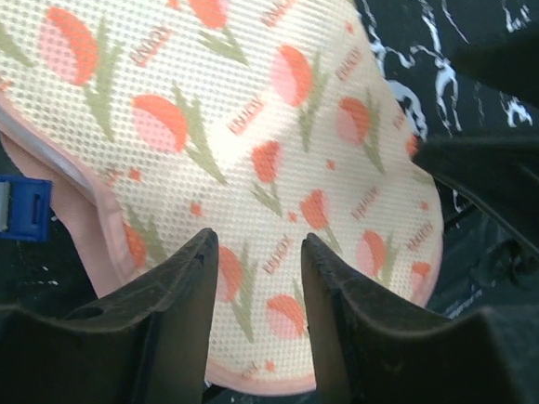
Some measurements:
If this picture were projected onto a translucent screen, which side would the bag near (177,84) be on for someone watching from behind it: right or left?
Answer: right
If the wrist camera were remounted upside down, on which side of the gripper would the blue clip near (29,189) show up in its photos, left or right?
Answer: right
